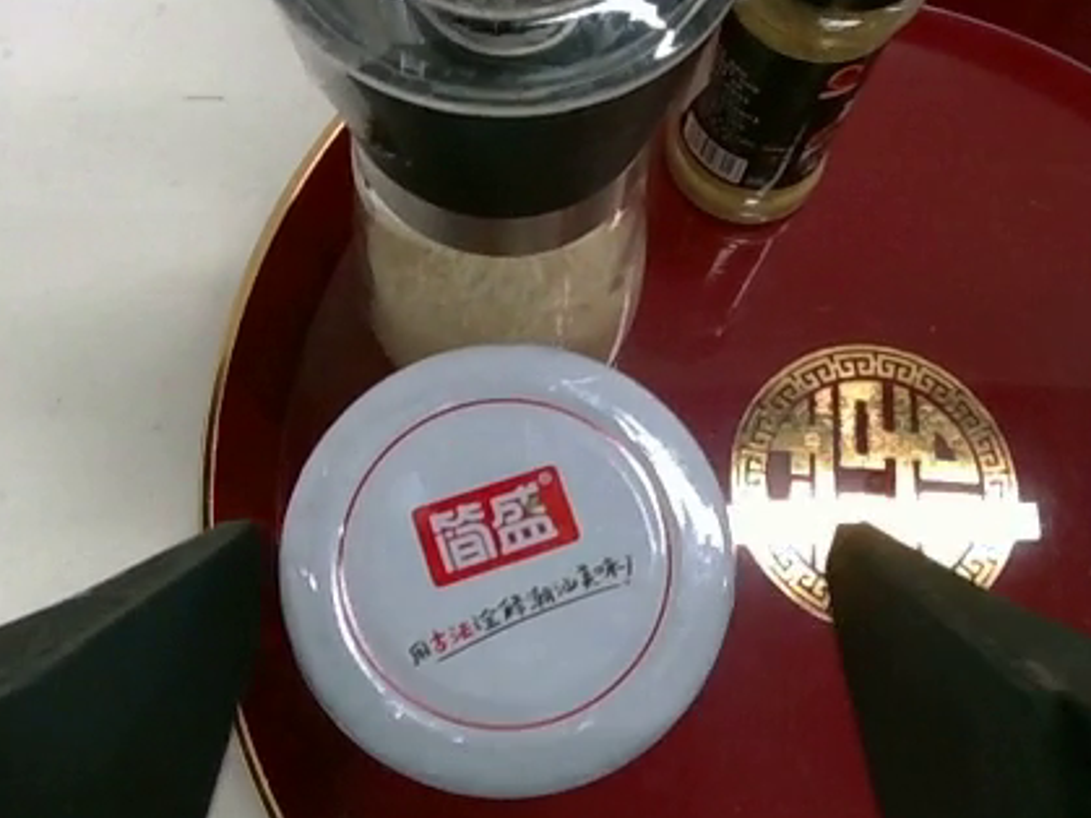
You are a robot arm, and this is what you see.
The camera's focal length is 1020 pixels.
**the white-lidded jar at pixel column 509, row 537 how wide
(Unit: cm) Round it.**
6 cm

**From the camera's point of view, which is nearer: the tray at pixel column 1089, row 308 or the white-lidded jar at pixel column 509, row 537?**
the white-lidded jar

